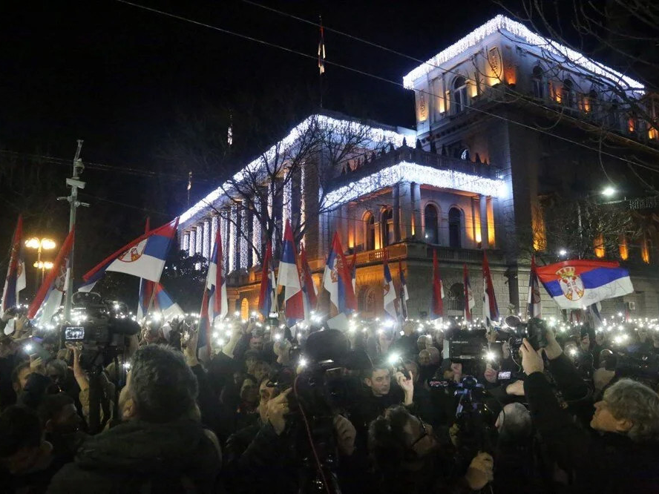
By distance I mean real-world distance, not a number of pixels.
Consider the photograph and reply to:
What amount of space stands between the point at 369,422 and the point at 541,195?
3293 cm

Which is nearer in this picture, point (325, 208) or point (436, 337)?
point (436, 337)

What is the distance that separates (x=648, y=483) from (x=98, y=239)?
99.7 feet

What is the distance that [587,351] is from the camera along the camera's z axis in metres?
9.34

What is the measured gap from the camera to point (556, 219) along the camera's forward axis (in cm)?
3225

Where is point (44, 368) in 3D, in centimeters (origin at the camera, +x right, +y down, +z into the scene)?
(-271, 115, 490)

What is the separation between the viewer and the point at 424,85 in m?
40.3

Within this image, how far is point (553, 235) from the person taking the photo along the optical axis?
32532 mm

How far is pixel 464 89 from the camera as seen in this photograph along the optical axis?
36696 mm

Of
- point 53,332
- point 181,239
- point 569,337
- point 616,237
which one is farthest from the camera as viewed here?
point 181,239

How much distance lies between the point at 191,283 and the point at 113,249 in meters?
6.30

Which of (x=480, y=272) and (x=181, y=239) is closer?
(x=480, y=272)

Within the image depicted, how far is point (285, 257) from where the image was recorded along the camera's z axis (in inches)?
416

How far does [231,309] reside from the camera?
1823 inches

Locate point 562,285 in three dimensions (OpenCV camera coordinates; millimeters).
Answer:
(4087, 669, 9240)

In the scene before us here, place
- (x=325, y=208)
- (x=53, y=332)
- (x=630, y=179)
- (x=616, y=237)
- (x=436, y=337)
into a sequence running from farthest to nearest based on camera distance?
1. (x=630, y=179)
2. (x=616, y=237)
3. (x=325, y=208)
4. (x=436, y=337)
5. (x=53, y=332)

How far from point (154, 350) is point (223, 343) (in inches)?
376

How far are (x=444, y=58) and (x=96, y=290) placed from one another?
2827 centimetres

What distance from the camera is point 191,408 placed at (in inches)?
99.0

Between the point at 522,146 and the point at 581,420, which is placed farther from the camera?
the point at 522,146

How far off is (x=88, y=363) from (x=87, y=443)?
2071 millimetres

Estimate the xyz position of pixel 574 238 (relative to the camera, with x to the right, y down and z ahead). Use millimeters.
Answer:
(14212, -496, 30587)

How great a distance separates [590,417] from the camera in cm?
352
